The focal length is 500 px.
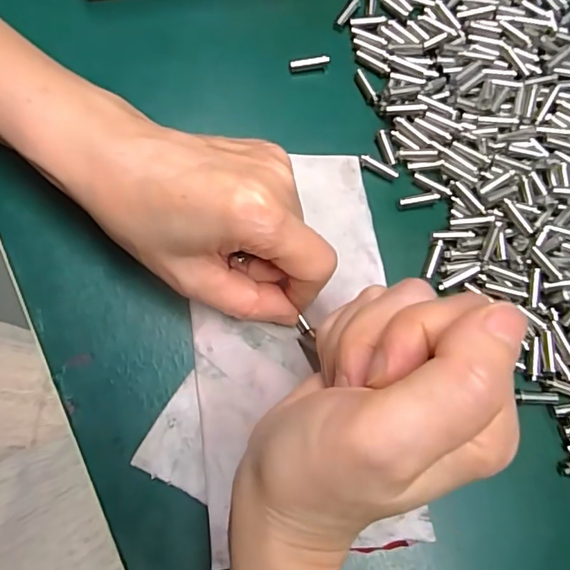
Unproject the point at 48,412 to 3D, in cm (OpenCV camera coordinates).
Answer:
(-16.2, 8.8, 35.4)

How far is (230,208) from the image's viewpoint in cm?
17.6

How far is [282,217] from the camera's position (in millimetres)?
180

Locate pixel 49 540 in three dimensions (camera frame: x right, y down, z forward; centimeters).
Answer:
(-12.4, 13.6, 27.3)

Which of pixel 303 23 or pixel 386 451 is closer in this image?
pixel 386 451

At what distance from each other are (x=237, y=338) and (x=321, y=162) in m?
0.099

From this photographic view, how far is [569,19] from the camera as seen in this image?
0.956ft

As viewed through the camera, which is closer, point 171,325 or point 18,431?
point 171,325

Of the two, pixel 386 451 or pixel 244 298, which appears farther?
pixel 244 298

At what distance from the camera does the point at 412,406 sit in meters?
0.117

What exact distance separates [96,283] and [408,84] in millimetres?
188

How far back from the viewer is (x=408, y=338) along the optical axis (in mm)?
136

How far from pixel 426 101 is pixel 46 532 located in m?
0.306

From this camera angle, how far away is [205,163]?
0.187 meters

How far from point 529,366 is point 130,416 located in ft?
0.591

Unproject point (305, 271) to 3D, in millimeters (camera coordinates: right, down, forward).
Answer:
(9, -5, 193)

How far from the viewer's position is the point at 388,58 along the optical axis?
0.271 metres

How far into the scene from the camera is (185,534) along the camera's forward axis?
204 mm

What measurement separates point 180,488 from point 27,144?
0.488 feet

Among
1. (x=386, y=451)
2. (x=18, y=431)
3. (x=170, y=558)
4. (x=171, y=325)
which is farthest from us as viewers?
(x=18, y=431)

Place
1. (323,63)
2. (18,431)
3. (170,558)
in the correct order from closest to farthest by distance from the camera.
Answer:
(170,558)
(323,63)
(18,431)

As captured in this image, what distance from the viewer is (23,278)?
0.231m

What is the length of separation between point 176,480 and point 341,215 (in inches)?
5.52
